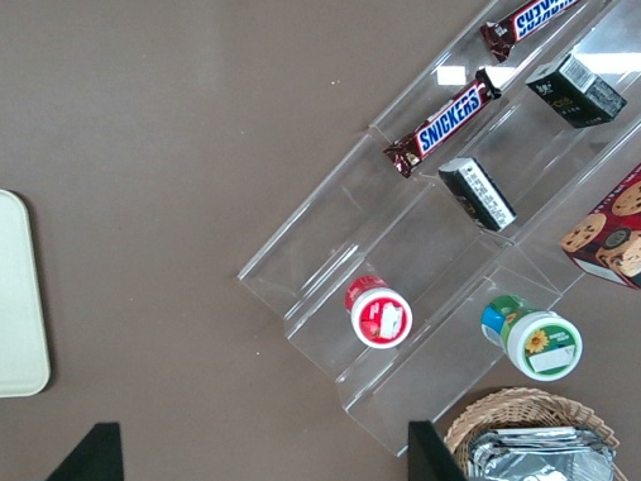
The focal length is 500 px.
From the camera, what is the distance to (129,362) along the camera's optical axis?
1.989 feet

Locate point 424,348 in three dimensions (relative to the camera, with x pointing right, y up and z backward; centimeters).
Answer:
(11.2, -11.7, -54.4)

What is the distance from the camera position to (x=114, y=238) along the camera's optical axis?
1.922 ft

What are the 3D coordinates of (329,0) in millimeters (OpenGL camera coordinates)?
(9, 263, -560)

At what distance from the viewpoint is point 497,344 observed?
1.579ft

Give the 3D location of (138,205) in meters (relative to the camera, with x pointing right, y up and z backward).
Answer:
(-0.213, 0.041, -0.581)

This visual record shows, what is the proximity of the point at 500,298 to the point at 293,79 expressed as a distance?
12.64 inches

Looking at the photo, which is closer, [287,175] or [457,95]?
[457,95]

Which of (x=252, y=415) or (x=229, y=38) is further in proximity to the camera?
(x=252, y=415)

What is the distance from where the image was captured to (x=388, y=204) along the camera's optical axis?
589 mm

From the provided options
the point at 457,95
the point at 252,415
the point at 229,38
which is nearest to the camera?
the point at 457,95

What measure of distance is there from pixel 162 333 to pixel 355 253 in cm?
25.4

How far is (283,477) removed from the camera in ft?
2.077

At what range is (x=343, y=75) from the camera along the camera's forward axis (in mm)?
570

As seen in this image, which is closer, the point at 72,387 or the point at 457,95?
the point at 457,95

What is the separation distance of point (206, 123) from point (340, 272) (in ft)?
0.755

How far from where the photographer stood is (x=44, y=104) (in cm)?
56.3

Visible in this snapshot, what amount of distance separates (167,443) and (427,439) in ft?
1.900

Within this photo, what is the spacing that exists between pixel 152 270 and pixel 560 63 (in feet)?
1.543

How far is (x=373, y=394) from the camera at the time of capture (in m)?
0.550

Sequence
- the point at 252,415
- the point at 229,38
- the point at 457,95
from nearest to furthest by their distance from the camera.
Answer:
the point at 457,95 → the point at 229,38 → the point at 252,415

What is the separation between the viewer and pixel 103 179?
576 millimetres

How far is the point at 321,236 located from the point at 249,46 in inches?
8.97
